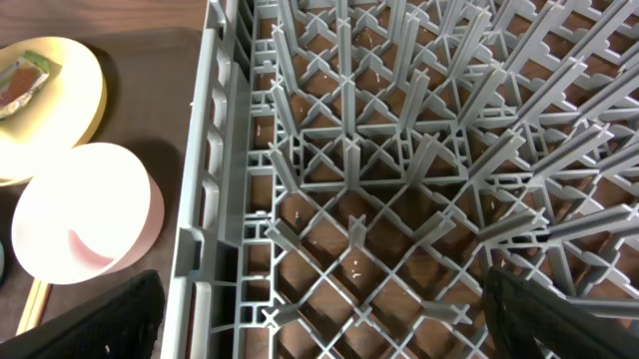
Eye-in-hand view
Turned upside down by a half turn, would the image show the pinkish-white bowl at pixel column 90, row 209 in its right half?
Answer: yes
Would the test x > width / 2 evaluate to true for the pinkish-white bowl at pixel column 90, row 209?
Answer: no
If the gripper must move toward the chopstick at pixel column 34, row 303, should it shift left or right in this view?
Answer: left
